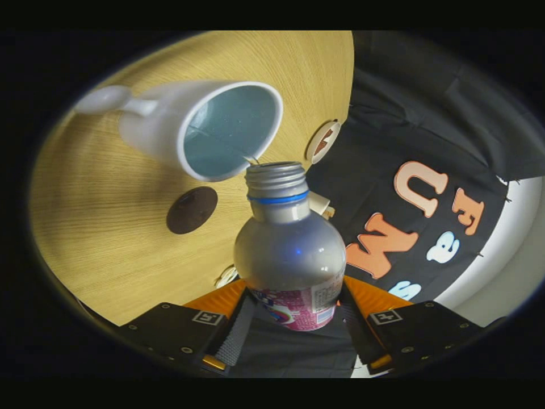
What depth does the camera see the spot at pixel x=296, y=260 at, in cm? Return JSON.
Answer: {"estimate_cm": 9}
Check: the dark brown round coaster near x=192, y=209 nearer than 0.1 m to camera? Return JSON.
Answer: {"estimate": false}
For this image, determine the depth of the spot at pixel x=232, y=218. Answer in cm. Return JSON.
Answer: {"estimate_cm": 49}
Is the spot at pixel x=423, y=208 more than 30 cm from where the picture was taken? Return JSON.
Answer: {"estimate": true}
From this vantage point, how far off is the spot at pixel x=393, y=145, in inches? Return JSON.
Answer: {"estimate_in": 28}
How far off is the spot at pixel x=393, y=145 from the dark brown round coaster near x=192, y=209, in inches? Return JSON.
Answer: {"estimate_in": 36}
